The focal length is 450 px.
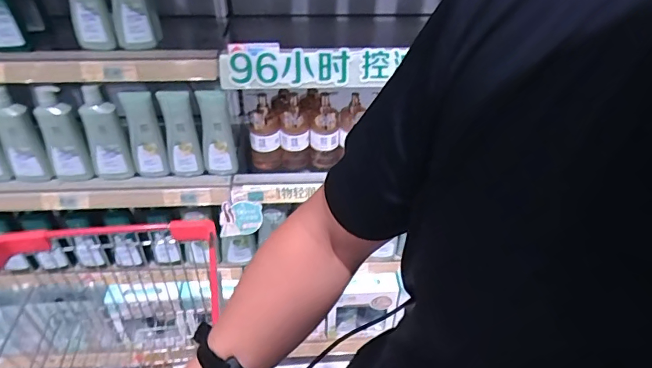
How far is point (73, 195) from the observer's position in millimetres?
1107

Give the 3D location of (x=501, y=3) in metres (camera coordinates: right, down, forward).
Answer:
(0.094, -0.097, 0.243)

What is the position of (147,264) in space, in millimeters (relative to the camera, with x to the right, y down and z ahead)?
(-504, 228, 1281)

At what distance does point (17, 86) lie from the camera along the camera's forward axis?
3.318 feet

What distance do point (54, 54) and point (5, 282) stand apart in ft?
2.22

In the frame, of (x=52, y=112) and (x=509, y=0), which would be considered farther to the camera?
(x=52, y=112)

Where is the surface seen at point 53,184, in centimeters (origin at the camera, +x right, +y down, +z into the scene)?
(-68.2, 0.1, 113.2)

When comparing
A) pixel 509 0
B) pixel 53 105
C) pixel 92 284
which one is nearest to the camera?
pixel 509 0

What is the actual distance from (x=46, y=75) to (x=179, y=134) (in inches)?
12.04

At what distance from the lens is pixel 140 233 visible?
0.87 metres

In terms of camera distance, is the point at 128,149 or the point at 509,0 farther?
the point at 128,149

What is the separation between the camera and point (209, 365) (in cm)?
41.2

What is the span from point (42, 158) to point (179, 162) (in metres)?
0.33

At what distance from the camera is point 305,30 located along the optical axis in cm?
123.3

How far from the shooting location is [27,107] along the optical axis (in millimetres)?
1030

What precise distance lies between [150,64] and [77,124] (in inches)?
9.49

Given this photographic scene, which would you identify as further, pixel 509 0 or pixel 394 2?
pixel 394 2

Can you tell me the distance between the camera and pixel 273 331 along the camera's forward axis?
0.42 meters

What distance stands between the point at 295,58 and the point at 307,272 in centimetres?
67.6

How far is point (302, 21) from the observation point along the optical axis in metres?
1.22

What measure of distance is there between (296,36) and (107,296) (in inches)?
34.16

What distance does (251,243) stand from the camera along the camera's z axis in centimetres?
124.3

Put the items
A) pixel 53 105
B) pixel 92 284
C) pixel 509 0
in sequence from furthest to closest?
1. pixel 92 284
2. pixel 53 105
3. pixel 509 0
